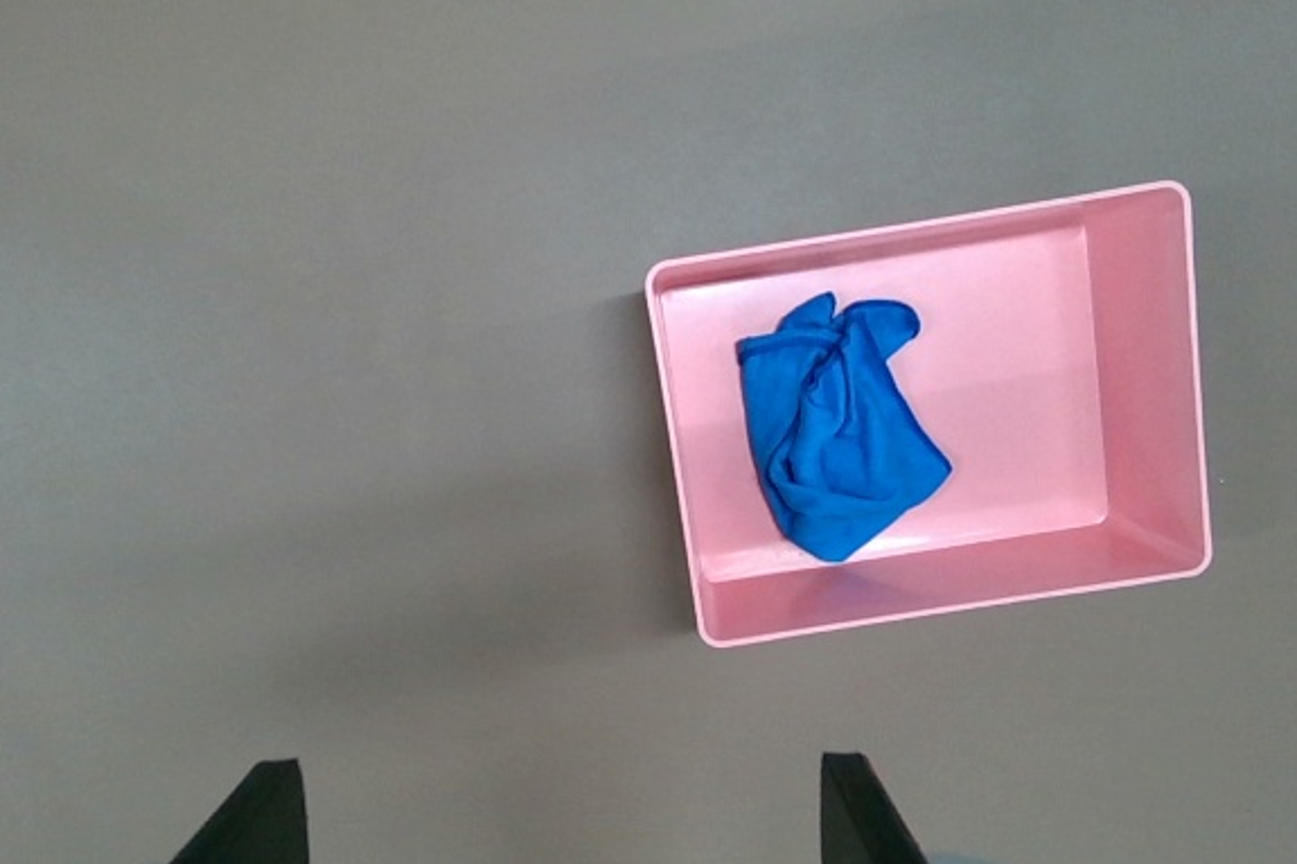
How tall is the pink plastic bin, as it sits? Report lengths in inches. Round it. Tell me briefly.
Its top is 3 inches up.

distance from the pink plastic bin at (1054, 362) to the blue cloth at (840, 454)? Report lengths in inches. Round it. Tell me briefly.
The distance is about 7 inches.

